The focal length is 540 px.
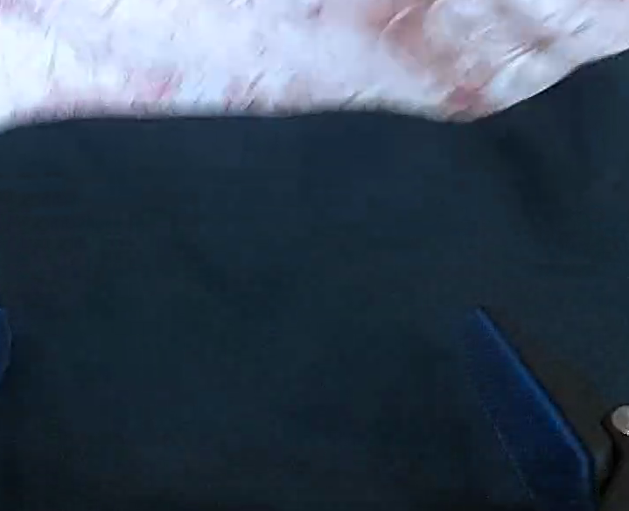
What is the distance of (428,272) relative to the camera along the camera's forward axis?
0.162 m

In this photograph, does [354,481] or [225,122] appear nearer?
[354,481]

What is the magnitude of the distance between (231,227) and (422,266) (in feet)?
0.192

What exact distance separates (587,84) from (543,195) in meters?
0.070

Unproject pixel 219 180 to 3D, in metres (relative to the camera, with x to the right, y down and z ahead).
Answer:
(-0.030, -0.023, 0.164)

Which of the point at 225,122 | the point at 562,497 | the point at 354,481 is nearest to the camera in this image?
the point at 562,497

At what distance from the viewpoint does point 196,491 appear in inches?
4.83

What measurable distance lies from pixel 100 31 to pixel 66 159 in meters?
0.086

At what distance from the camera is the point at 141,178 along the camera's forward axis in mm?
159

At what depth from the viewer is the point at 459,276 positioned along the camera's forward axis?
0.534ft

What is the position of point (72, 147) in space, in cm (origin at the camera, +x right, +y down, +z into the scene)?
(-7.9, -3.4, 16.1)

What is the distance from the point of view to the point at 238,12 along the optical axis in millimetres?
221

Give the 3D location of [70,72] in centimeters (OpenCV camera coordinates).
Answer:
(-10.0, -7.4, 19.6)

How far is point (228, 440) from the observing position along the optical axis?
0.426 ft

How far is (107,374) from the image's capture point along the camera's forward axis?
13.2cm

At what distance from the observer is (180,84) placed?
0.656ft

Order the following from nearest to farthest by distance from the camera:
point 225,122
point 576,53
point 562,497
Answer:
point 562,497
point 225,122
point 576,53

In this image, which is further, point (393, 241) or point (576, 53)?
point (576, 53)

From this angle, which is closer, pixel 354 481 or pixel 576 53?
pixel 354 481

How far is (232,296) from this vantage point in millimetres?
147

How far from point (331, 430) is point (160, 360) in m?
0.048

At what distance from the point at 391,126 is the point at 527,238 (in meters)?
0.063

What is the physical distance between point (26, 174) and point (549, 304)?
0.173m
